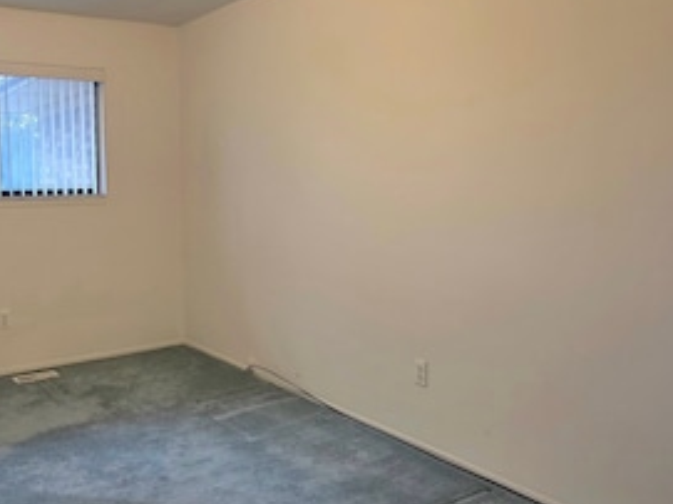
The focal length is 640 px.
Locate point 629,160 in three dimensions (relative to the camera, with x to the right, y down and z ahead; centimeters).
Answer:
(97, -32, 253)

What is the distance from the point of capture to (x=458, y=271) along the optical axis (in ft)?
10.1

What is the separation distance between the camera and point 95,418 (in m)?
3.40

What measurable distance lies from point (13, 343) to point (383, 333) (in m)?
2.51

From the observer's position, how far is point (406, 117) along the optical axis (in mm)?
3209

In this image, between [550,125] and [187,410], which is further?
[187,410]

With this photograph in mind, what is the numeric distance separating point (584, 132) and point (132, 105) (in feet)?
10.0

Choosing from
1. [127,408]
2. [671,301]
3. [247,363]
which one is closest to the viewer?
[671,301]

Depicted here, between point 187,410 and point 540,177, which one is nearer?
point 540,177

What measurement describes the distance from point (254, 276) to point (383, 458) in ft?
5.01

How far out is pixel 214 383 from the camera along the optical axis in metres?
4.09

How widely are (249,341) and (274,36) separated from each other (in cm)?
197

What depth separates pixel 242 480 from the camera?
2.82 m

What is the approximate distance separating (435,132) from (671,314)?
46.5 inches

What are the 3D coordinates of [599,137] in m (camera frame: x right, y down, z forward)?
(0.90, -0.41, 2.60)

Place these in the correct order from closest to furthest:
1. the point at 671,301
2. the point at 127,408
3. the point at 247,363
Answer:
the point at 671,301 < the point at 127,408 < the point at 247,363

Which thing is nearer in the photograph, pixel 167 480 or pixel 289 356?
pixel 167 480

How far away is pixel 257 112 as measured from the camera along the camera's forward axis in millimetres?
4053

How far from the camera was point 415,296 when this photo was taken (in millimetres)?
3262

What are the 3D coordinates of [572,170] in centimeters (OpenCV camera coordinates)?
(84, -31, 268)

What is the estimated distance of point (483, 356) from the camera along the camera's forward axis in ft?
9.91

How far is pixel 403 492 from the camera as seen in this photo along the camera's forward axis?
2.85m

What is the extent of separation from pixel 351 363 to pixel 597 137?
168 centimetres
